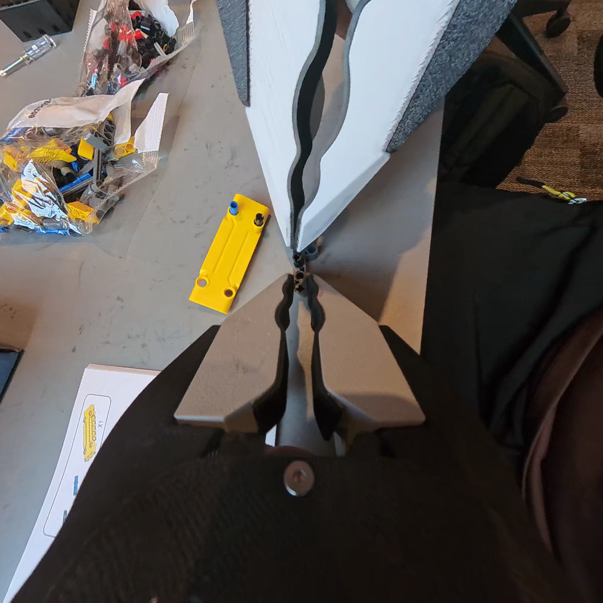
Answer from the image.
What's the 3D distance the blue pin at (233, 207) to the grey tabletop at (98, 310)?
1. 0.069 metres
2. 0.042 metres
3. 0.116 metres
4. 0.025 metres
3.
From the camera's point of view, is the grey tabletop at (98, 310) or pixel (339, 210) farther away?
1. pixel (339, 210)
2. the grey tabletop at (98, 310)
2.
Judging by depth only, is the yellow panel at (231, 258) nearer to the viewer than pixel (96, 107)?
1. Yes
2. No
1.
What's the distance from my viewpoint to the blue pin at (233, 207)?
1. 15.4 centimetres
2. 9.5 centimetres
1.
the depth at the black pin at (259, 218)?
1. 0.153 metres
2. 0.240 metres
1.
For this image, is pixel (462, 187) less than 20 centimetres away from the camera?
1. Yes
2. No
2.
